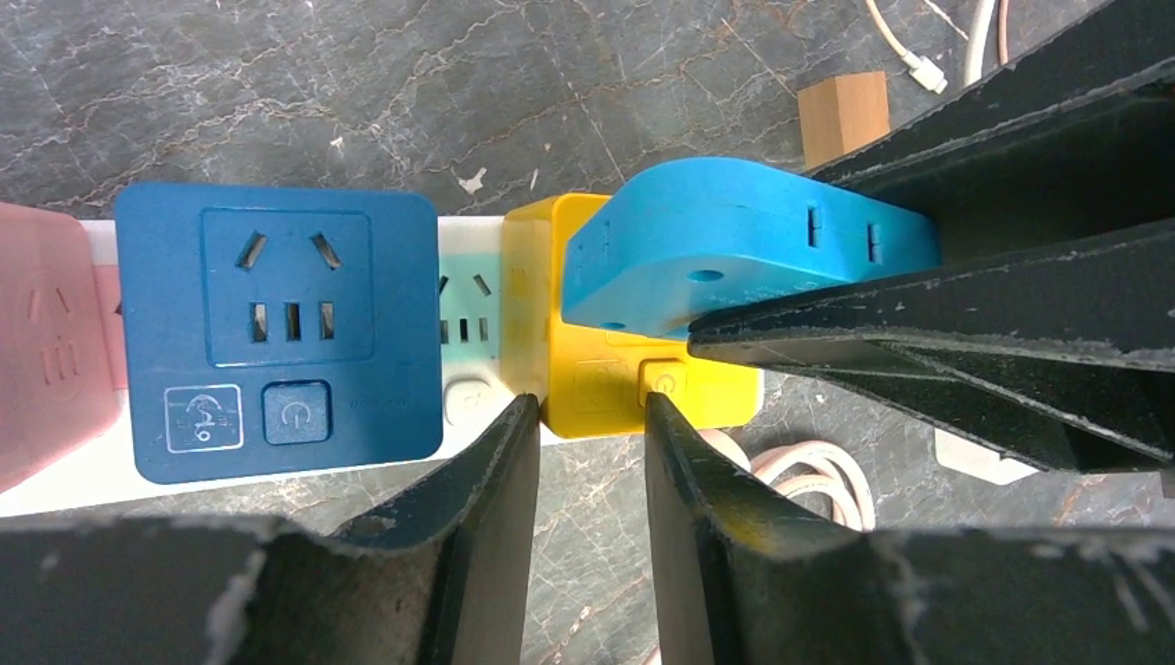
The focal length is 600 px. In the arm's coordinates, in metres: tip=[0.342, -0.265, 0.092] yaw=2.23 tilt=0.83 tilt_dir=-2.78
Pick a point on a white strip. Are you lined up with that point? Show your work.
White strip: at (56, 492)
Spot straight below the gripper: (589, 409)
Offset right in the image ≈ -0.132 m
Offset up in the image ≈ -0.023 m
Image right, in the arm's axes = (cos(yaw), sin(yaw)) = (cos(2.23), sin(2.23)) = (-0.612, 0.790)
Image up, in the arm's axes = (-sin(yaw), cos(yaw)) = (-0.790, -0.612)
Move = offset right × image right + offset up × image up = -0.132 × (-0.612, 0.790) + (-0.023) × (-0.790, -0.612) = (0.099, -0.090) m
Goal = tip + move = (0.342, -0.265) + (0.099, -0.090) = (0.441, -0.355) m
Length of the move = √(0.099² + (-0.090)²) = 0.134 m
Lined up (within 0.02 m)? 0.134 ≥ 0.02, so no
